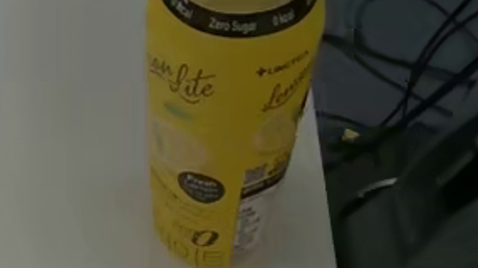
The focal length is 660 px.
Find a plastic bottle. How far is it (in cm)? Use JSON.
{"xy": [233, 30], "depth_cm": 20.6}
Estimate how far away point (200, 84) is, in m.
0.224
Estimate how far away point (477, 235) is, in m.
0.649
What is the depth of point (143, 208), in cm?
36.4
